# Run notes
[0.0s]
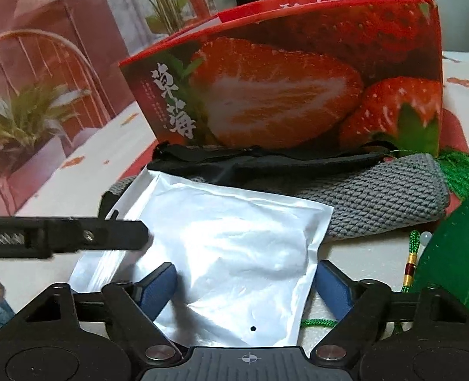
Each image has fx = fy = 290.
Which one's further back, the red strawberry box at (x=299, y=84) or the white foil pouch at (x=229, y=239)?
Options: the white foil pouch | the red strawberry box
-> the red strawberry box
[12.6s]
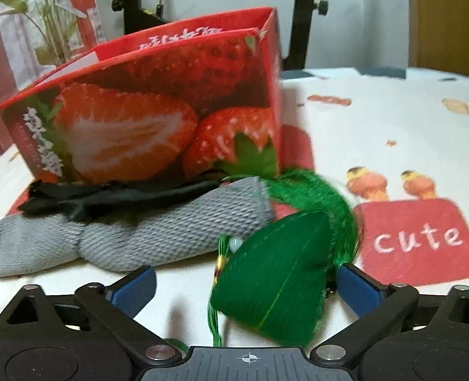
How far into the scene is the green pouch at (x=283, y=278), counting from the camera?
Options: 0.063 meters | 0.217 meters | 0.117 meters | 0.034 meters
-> 0.117 meters
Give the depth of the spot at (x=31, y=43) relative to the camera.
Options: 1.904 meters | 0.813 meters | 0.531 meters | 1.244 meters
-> 0.531 meters
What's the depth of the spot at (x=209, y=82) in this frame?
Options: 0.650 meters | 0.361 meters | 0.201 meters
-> 0.201 meters
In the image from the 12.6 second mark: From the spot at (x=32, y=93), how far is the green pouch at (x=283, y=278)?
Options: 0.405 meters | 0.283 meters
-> 0.283 meters
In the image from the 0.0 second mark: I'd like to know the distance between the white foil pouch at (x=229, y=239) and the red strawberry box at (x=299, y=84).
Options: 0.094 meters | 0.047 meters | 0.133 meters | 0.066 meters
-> 0.133 meters
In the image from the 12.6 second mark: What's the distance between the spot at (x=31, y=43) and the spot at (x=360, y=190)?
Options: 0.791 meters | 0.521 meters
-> 0.791 meters
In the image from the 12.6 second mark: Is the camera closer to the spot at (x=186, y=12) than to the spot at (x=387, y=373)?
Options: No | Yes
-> No
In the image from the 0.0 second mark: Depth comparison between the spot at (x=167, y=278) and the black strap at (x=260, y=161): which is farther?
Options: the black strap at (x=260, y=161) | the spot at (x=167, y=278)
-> the black strap at (x=260, y=161)
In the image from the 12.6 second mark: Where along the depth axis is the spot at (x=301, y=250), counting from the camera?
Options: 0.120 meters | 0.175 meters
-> 0.120 meters
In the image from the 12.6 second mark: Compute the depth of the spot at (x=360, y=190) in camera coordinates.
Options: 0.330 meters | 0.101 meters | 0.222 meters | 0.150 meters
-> 0.222 meters
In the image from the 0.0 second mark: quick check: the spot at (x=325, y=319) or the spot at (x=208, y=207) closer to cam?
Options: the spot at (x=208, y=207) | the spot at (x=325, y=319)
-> the spot at (x=325, y=319)
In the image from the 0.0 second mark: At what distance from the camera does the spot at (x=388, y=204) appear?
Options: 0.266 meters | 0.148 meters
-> 0.148 meters
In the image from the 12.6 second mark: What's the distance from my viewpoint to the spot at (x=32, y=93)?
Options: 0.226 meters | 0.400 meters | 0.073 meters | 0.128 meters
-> 0.226 meters
